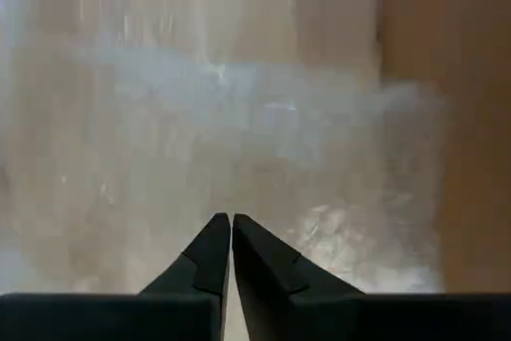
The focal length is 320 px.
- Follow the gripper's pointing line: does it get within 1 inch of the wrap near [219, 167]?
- yes
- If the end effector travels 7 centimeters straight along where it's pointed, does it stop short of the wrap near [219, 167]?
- no
